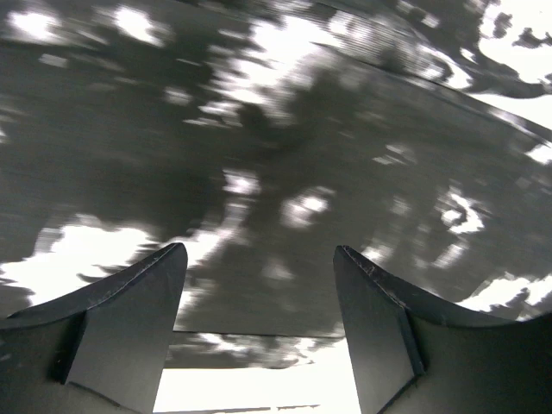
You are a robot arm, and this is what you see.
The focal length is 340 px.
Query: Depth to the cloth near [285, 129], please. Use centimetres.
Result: 19.2 centimetres from the camera.
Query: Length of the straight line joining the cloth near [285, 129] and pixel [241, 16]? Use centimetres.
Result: 6.1 centimetres or so.
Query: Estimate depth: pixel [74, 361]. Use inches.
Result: It's about 2.7 inches away.
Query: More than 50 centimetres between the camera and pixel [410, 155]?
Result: No
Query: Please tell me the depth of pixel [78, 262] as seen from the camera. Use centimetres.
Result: About 20.0 centimetres from the camera.
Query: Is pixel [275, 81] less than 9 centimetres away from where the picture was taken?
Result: No
